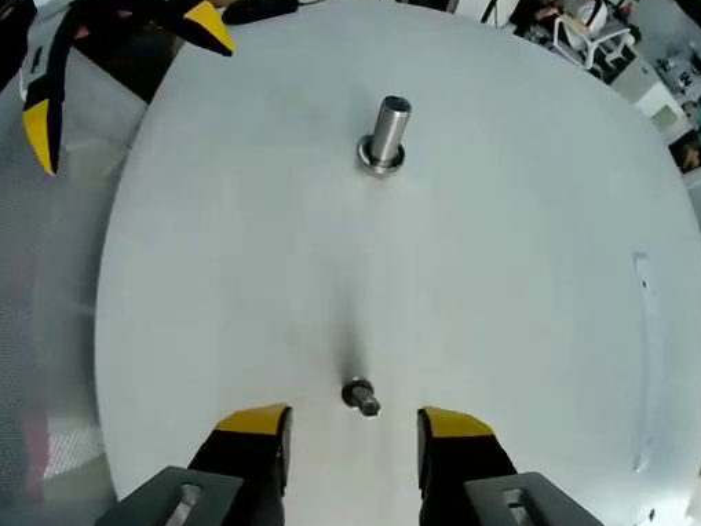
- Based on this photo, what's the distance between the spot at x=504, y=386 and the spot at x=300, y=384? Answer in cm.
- Approximately 14.6 cm.
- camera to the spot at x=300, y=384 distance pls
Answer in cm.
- Approximately 16.8 cm.
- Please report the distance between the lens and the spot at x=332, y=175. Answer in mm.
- Approximately 213 mm.
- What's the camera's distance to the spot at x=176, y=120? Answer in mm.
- Approximately 222 mm.
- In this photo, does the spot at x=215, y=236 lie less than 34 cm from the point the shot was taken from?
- Yep.
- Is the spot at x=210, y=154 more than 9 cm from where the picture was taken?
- Yep.
